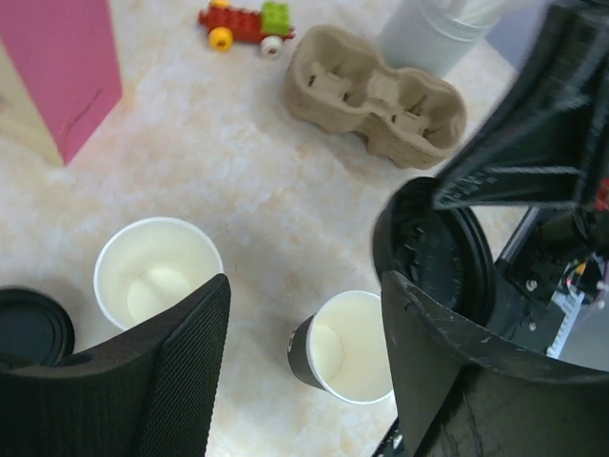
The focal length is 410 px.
depth diff pixel (245,335) - pixel (32,296):
8 centimetres
